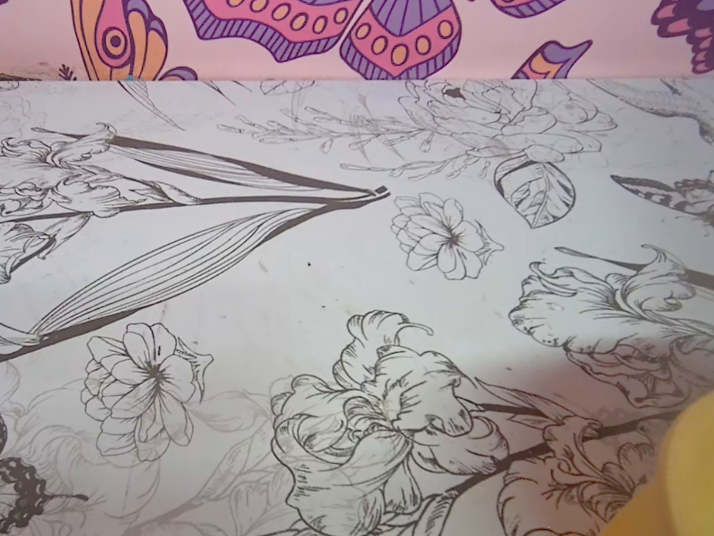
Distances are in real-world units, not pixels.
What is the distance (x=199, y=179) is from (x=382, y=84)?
6.58 inches

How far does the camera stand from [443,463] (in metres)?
0.209

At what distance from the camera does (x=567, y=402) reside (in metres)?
0.241

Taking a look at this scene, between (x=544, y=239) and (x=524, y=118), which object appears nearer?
(x=544, y=239)

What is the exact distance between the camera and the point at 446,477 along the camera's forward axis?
0.675ft

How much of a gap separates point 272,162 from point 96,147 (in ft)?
0.375

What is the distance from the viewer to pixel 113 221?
0.877 feet

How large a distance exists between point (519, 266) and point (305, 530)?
0.176 metres

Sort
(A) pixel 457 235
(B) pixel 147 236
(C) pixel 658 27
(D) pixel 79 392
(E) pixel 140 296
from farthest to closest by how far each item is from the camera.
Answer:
(C) pixel 658 27, (A) pixel 457 235, (B) pixel 147 236, (E) pixel 140 296, (D) pixel 79 392

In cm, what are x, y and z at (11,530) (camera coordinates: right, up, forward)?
(-12.1, -8.7, 15.4)

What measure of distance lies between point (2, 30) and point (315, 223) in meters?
0.295

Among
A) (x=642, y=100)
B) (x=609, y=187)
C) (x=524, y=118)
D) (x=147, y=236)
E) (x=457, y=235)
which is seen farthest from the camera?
(x=642, y=100)

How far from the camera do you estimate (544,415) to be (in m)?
0.235

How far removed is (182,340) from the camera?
0.222 metres

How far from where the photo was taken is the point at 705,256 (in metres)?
0.327

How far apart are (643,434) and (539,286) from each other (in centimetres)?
7.7

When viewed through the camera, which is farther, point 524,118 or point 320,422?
point 524,118

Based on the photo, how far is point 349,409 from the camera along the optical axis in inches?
8.51

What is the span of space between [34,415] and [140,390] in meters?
0.044

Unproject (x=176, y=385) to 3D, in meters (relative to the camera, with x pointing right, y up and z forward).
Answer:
(-0.077, -0.046, 0.206)

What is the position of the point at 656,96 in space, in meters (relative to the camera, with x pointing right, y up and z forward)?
(0.205, 0.112, 0.449)

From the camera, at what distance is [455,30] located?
0.435 m

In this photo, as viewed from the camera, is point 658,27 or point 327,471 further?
point 658,27
